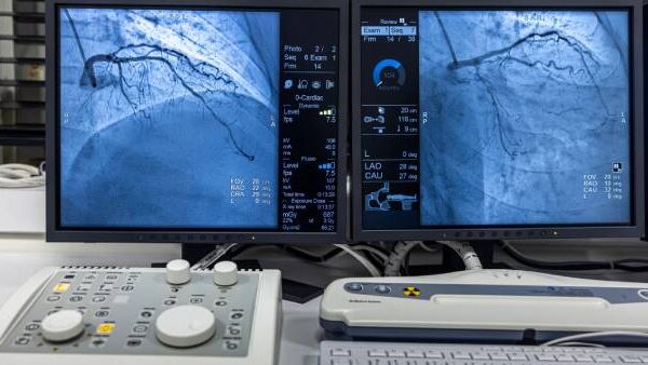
- est. distance the large round knob seen at (185,326) to the monitor screen seen at (197,118) (inches): 12
- the large round knob seen at (185,326) camera range (inches): 35
- the monitor screen seen at (197,118) depth estimate (inches): 43
- camera depth of the spot at (18,310) (inches): 36
- distance from camera to the spot at (379,66) (inches): 43
